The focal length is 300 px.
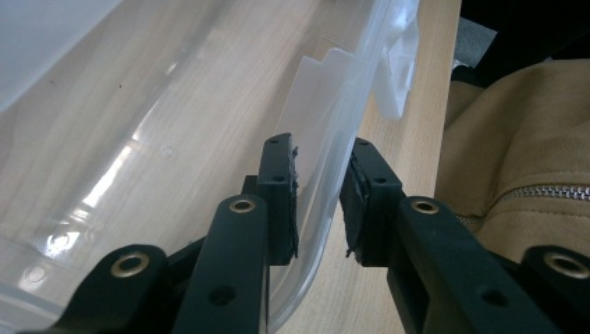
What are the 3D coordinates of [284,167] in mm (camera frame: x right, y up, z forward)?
(-3, 0, 85)

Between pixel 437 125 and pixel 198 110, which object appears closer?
pixel 198 110

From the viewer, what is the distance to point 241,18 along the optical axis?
0.229 metres

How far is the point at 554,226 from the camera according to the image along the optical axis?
0.161 metres

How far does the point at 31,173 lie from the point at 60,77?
61 millimetres

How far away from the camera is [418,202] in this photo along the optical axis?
73 mm

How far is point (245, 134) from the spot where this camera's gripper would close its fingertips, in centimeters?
9.4

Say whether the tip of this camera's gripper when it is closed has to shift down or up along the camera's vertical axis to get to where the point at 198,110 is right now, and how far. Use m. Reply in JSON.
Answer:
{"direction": "up", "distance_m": 0.031}

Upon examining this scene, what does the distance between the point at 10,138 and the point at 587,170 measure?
12.04 inches

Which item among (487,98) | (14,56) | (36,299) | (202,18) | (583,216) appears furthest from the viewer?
(487,98)

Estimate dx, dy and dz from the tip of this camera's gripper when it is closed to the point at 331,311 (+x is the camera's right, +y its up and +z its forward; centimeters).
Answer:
(1.5, -8.3, 5.7)

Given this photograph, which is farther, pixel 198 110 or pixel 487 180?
pixel 487 180

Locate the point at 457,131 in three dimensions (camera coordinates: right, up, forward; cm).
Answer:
(14.1, 3.1, 26.2)

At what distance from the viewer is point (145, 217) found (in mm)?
159

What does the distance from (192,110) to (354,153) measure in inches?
5.28

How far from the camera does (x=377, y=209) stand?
0.252 feet

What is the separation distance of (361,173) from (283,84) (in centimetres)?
14.8

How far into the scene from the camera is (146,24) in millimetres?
207

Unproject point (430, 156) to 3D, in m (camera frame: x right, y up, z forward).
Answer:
(0.100, 0.008, 0.222)

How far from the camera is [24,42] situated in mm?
180

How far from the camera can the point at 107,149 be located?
0.551ft

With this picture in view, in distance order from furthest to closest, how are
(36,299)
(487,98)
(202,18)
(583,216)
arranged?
(487,98)
(202,18)
(583,216)
(36,299)

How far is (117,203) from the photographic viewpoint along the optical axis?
0.521 feet

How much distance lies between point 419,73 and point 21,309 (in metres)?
0.288

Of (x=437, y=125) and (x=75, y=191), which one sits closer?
(x=75, y=191)

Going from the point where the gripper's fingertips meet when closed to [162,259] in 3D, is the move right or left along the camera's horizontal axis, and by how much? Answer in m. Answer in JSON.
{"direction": "left", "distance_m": 0.031}

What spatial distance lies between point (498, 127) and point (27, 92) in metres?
0.336
